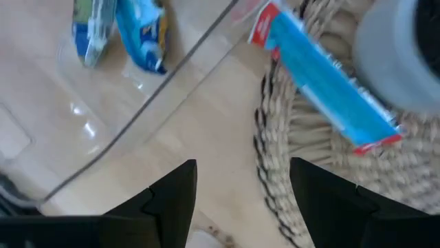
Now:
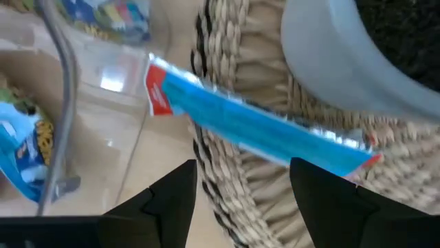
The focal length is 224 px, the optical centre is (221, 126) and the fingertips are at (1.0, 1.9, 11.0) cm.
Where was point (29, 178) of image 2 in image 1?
[144, 51]
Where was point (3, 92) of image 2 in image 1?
out of view
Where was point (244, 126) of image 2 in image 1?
[314, 72]
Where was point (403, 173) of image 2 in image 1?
[410, 163]
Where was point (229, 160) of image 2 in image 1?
[284, 100]
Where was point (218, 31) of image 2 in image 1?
out of view
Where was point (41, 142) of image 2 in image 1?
[160, 30]
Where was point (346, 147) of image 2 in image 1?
[381, 116]
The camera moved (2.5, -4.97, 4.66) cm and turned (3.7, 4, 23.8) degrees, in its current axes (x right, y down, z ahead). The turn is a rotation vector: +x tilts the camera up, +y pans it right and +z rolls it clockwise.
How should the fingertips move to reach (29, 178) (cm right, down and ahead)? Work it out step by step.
Match in image 1: (144, 51)
Lens distortion: small
With the camera's turn undone = (144, 51) rotated by (-3.7, -4, -23.8) degrees = (106, 105)
Disparity in x = 106 - 29 = 77 px
Pixels from centre = 106 - 221 = -115 px
Depth = (focal length * move right - pixels from centre * move ahead) / disparity = (224 * 2.5 - (-115) * 4.66) / 77 = (560 - (-535.9)) / 77 = 1095.9 / 77 = 14.2 cm
Right of the camera ≈ -12.4 cm
Down from the camera ≈ 3.4 cm
From the fingertips = (right, down, depth) - fingertips = (-12.4, 3.4, 14.2) - (1.0, 1.9, 11.0) = (-13.4, 1.5, 3.2) cm
Between the fingers? no
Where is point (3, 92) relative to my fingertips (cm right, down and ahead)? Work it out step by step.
Match in image 1: out of view, so can't triangulate
Depth ≈ 14.5 cm
Right of the camera ≈ -14.3 cm
Down from the camera ≈ -2.2 cm
From the fingertips = (right, down, depth) - fingertips = (-14.3, -2.2, 14.5) - (1.0, 1.9, 11.0) = (-15.3, -4.1, 3.5) cm
Between the fingers? no
